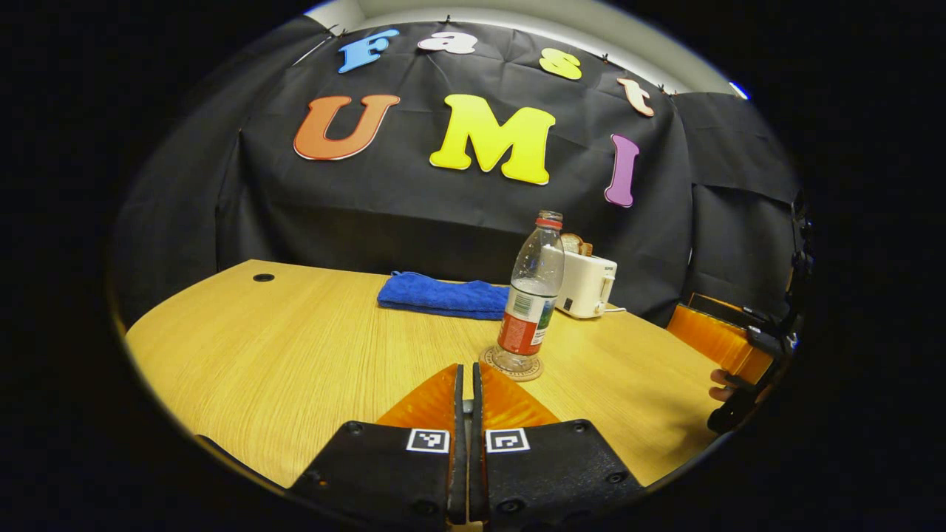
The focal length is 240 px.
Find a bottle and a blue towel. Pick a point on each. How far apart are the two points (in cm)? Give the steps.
Bottle: at (540, 261), depth ≈ 22.7 cm
Blue towel: at (415, 292), depth ≈ 41.6 cm
Offset across the image ≈ 17.8 cm
Depth offset = 41.6 - 22.7 = 18.9 cm
Distance = sqrt(offset across the image^2 + depth offset^2) = sqrt(17.8^2 + 18.9^2) = 26.0 cm
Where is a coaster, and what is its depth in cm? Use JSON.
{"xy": [520, 375], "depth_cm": 25.0}
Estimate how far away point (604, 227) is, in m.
0.65
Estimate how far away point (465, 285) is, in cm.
51.1
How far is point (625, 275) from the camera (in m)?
0.71
